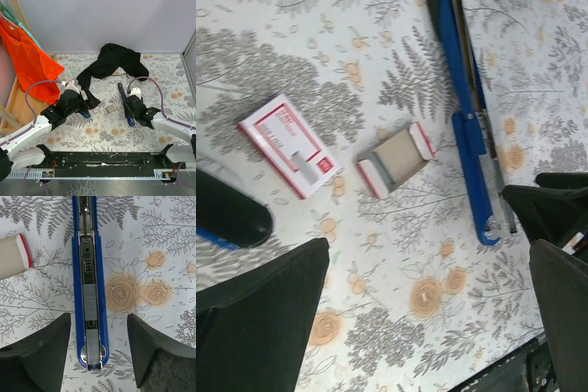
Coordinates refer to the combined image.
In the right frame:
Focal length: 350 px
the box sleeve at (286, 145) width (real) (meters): 0.037
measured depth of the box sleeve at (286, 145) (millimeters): 249
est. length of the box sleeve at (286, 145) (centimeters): 6.7
